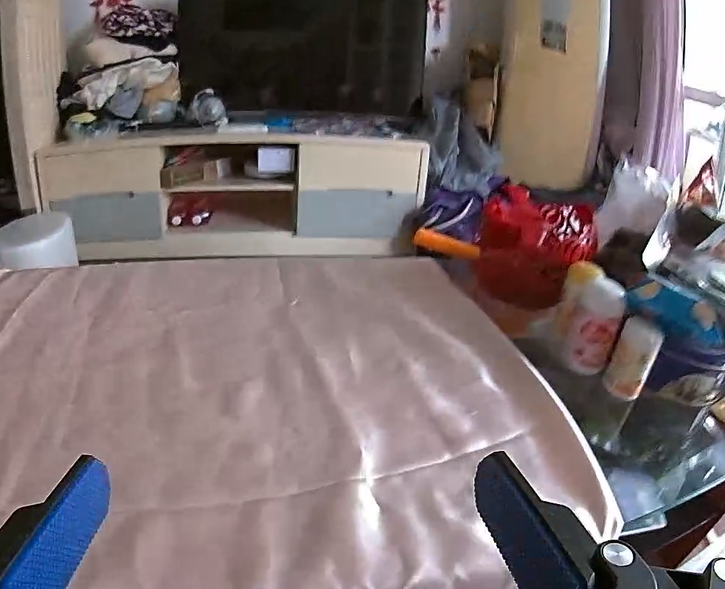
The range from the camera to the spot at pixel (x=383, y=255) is 176 centimeters.
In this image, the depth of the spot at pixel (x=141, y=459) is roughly 30 centimeters.
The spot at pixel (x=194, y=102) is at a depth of 161 centimeters.
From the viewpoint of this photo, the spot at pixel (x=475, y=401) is 41 centimeters away.
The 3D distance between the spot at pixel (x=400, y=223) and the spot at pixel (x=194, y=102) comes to 95 centimeters.
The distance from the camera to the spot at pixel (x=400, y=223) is 172 centimeters.
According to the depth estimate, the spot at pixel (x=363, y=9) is 171 centimeters from the camera.
